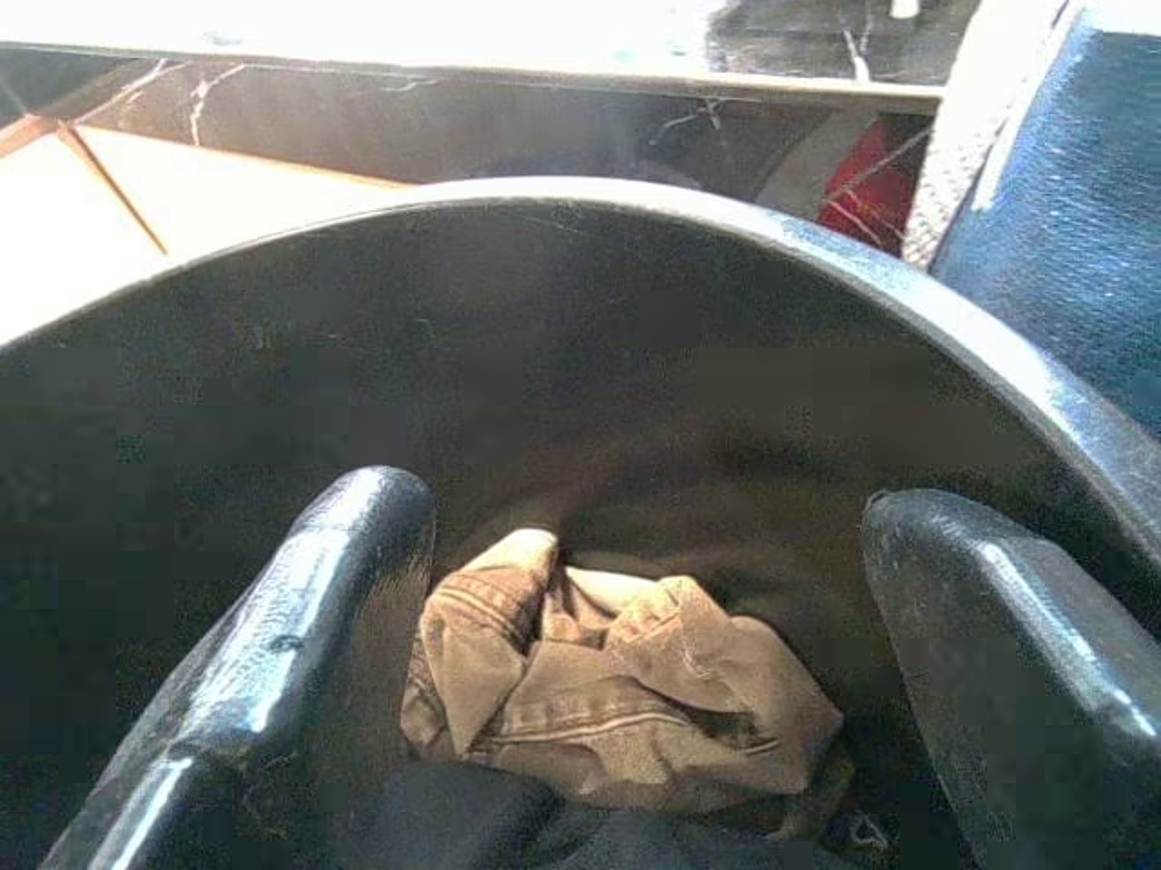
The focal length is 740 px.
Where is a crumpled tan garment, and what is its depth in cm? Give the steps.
Location: (617, 689)
Endpoints: (590, 806), (660, 579)
Span in the image = √((660 − 590)² + (806 − 579)²) = 238 px
True span ≈ 7.6 cm
Distance = focal length × true span ÷ span in the image = 740 × 7.6 ÷ 238 = 23.6 cm
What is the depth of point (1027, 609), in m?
0.067
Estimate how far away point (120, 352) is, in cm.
18.4
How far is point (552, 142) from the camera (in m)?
0.444
